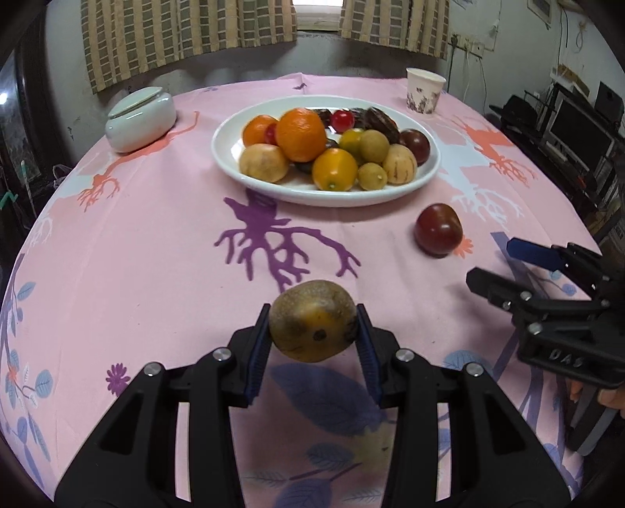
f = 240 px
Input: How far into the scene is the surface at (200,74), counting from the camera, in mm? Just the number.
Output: 721
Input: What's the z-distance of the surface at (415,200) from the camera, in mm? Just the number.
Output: 217
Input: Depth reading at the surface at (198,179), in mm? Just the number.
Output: 226
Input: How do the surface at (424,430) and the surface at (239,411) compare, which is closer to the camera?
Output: surface at (424,430)
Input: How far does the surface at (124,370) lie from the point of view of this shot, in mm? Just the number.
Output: 113
